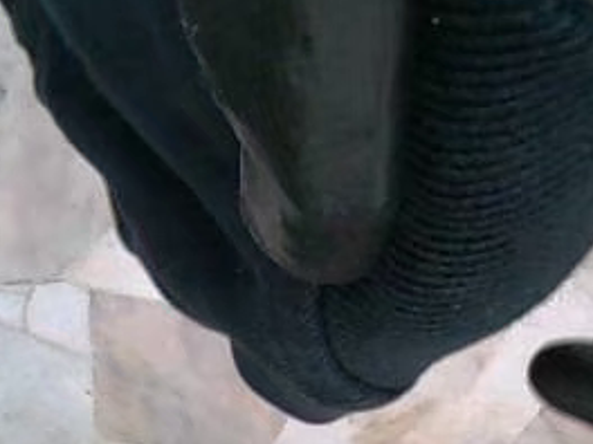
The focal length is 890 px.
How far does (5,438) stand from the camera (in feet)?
3.827

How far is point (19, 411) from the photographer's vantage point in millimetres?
1143

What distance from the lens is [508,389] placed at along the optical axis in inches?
45.33

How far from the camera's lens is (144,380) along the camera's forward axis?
1.122 metres

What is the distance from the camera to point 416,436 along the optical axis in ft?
3.912

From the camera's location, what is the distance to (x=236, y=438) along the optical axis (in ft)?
3.874

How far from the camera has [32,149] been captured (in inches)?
37.56

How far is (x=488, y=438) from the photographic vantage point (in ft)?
3.925
